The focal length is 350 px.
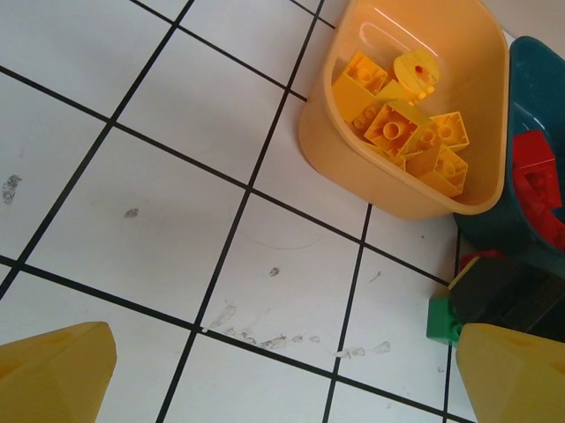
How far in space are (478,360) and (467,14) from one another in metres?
0.375

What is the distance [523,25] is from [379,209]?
0.398 meters

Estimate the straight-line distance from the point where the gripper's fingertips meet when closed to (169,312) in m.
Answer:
0.132

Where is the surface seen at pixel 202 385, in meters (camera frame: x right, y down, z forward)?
(-0.045, 0.099, 0.200)

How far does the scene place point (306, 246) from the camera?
0.837 ft

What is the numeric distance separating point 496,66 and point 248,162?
261mm

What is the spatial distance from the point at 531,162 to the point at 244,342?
0.342m

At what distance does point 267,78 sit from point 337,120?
0.101m

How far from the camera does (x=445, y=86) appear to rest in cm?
37.1

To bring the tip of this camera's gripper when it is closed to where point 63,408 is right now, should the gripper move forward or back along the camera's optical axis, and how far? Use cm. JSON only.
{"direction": "back", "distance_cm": 2.0}

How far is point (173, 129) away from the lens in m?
0.240

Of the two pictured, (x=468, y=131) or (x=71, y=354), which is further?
(x=468, y=131)

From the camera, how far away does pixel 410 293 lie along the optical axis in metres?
0.280

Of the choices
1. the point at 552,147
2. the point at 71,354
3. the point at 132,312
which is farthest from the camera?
the point at 552,147

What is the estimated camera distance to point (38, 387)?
6.6 cm

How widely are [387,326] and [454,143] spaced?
0.168 meters

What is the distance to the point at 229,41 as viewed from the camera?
282mm

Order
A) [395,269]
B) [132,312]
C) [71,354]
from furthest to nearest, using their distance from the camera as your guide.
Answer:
[395,269] → [132,312] → [71,354]

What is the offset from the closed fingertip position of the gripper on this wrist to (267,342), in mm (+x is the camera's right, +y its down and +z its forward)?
(-10, 48, 129)

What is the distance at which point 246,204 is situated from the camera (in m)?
0.245

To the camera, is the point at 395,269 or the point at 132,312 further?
the point at 395,269

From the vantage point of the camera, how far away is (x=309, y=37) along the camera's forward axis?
1.055 feet

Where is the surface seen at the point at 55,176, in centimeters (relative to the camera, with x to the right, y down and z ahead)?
(-13.1, -2.1, 20.1)

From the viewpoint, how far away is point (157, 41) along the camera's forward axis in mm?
255

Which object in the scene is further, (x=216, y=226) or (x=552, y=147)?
(x=552, y=147)

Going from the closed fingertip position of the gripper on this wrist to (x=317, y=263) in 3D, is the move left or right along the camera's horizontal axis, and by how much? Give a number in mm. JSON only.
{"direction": "right", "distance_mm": 25}

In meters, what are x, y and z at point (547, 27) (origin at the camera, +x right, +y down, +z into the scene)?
(0.359, -0.251, 0.467)
